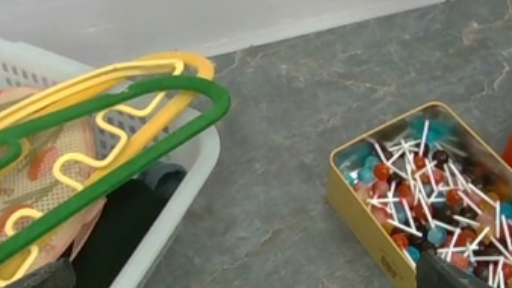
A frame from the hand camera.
Along the gripper's pointing direction, would the shallow gold-rimmed rectangular tin at (397, 266) lie beyond a 0.07 metres advance?
Answer:
Yes
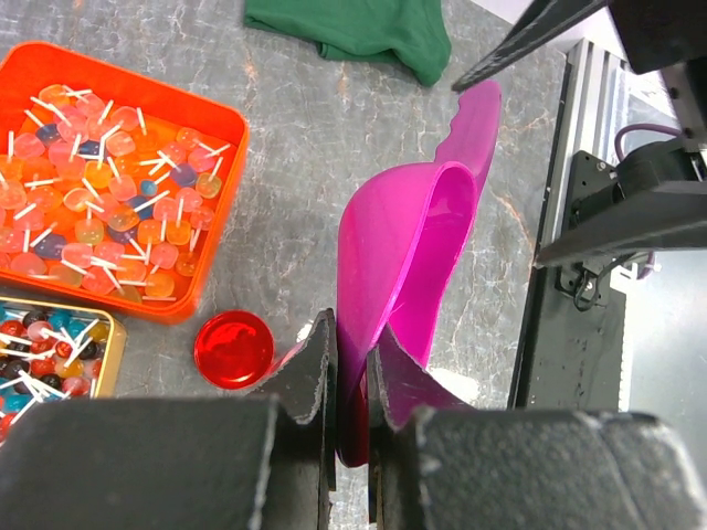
Along the gripper's pointing direction, would the shallow gold-rimmed rectangular tin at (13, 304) lie beyond a 0.037 metres advance?
Answer:
Yes
